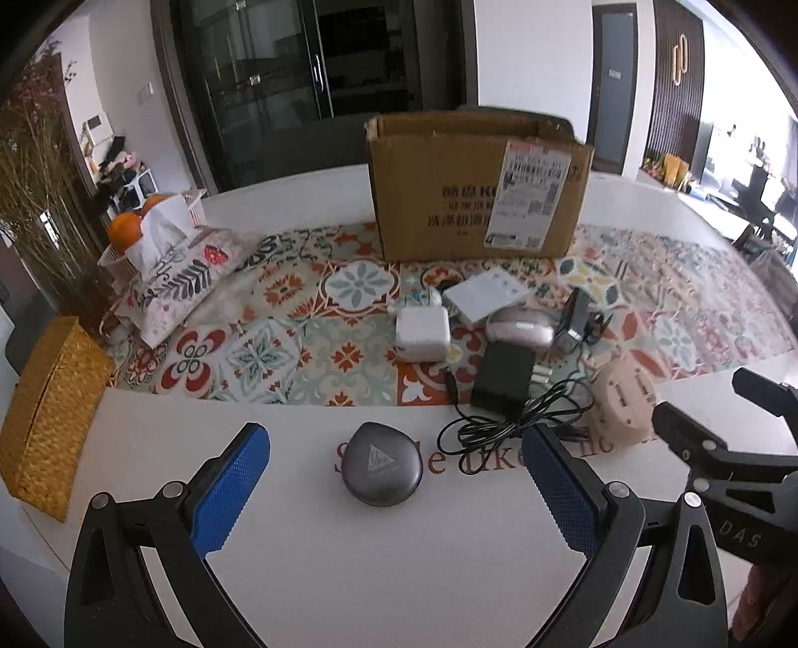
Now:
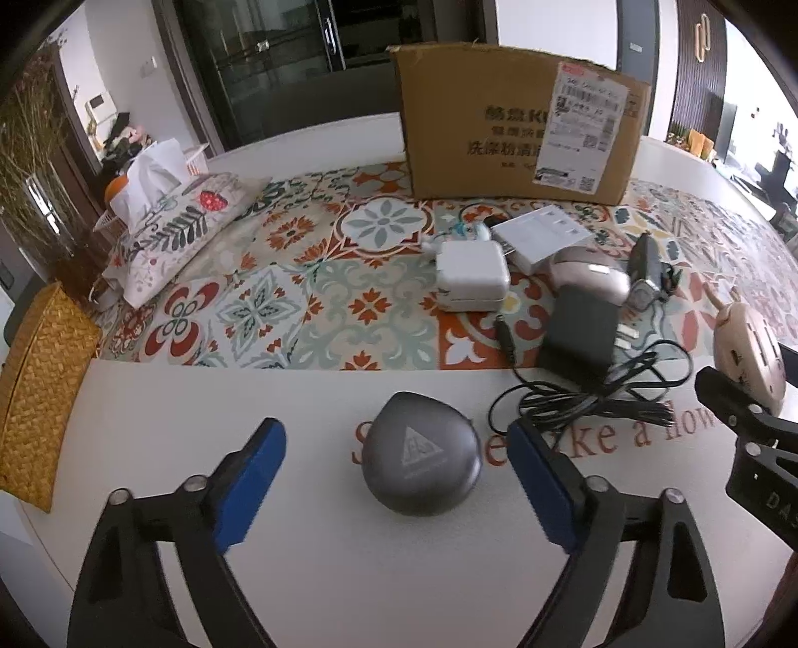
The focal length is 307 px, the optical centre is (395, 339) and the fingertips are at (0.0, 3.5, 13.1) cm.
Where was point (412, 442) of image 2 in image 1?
[374, 455]
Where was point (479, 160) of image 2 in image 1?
[437, 231]
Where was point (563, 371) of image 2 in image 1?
[491, 406]
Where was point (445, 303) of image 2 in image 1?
[402, 356]
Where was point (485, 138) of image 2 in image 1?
[442, 213]
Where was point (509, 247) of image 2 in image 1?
[455, 309]
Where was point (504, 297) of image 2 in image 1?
[448, 351]
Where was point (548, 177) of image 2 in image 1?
[497, 240]
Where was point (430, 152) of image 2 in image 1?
[396, 226]
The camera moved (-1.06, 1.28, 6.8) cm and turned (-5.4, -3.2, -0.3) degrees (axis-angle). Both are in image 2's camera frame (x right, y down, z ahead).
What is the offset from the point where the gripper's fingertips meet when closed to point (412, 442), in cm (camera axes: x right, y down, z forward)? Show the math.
Same point in image 1: (374, 455)
Lens distortion: too large to triangulate
Depth by eye ~ 12.5 cm
Right of the camera ~ 0.7 cm
Down from the camera ~ 4.4 cm
Offset = (right, down, depth) - fingertips = (0.7, 4.4, 12.5) - (0.0, 3.5, 13.1) = (0.7, 0.9, -0.6) cm
Between the fingers? yes
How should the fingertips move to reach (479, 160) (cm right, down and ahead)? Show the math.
Same point in image 1: (437, 231)
Lens distortion: too large to triangulate
Depth by eye ~ 23.1 cm
Right of the camera ~ 7.4 cm
Down from the camera ~ -15.8 cm
Offset = (right, down, depth) - fingertips = (7.4, -15.8, 23.1) - (0.0, 3.5, 13.1) = (7.4, -19.3, 10.0) cm
Between the fingers? no
